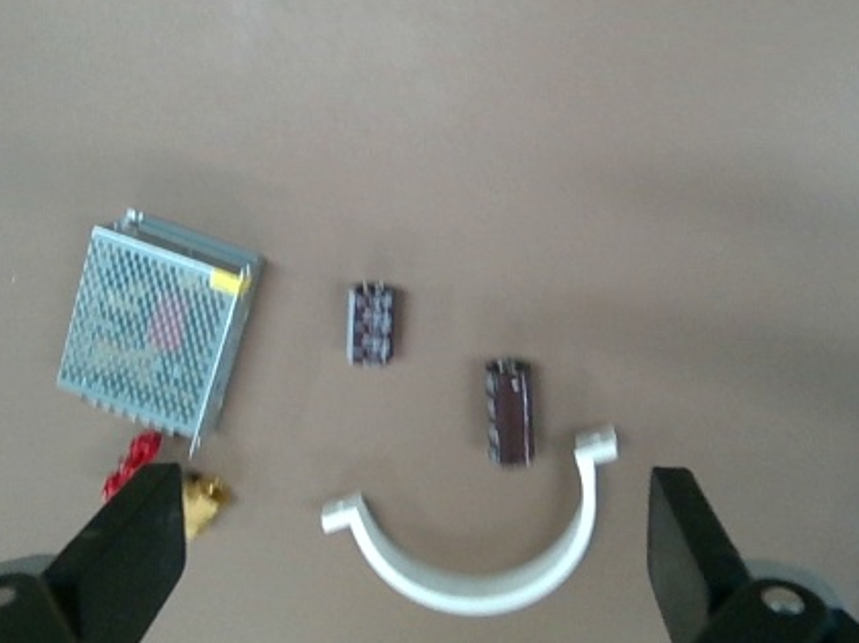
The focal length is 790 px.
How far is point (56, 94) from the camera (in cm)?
51.6
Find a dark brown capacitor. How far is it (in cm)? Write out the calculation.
Pixel: (511, 413)
Opposite edges: (508, 358), (511, 466)
Span in pixels = sqrt((511 - 508)**2 + (466 - 358)**2) = 108 px
Physical span ~ 6.7 cm
Depth = focal length * physical span / span in pixels = 790 * 6.7 / 108 = 49.0 cm
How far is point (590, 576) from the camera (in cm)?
52.7
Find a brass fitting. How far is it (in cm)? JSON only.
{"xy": [209, 492], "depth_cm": 53.0}
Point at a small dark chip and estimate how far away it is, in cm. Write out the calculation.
Pixel: (372, 321)
Opposite edges: (366, 366), (374, 283)
Span in pixels = sqrt((374 - 366)**2 + (366 - 283)**2) = 83 px
Physical span ~ 5.2 cm
Depth = focal length * physical span / span in pixels = 790 * 5.2 / 83 = 49.5 cm
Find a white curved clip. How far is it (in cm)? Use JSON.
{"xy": [480, 580], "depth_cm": 53.1}
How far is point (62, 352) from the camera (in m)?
0.54
